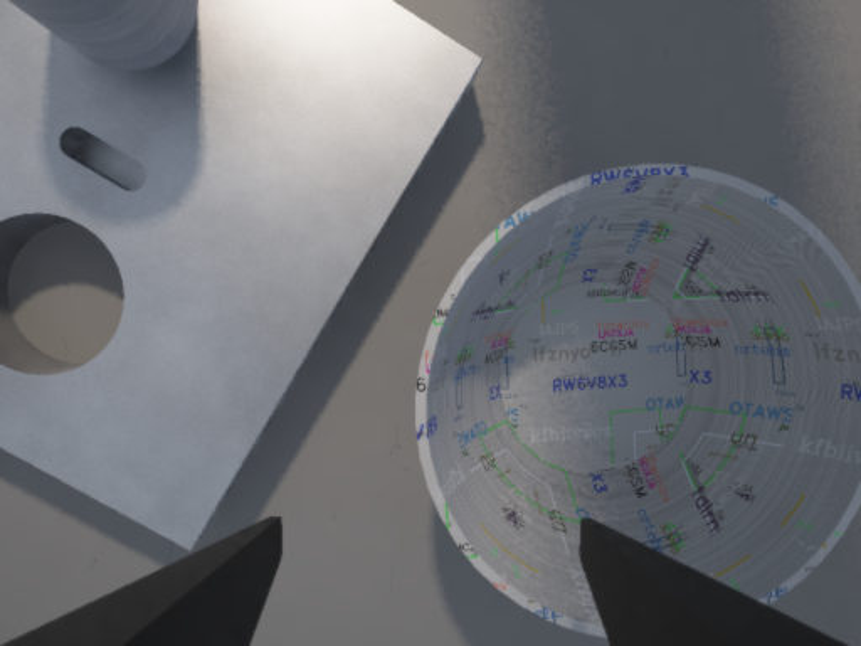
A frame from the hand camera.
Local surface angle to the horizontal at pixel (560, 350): 0°
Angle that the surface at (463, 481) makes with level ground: 65°
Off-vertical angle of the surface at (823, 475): 23°
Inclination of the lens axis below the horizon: 85°
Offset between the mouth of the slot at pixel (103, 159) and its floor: 14 mm
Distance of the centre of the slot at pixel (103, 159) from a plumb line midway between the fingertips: 136 mm
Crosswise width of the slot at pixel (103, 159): 10 mm
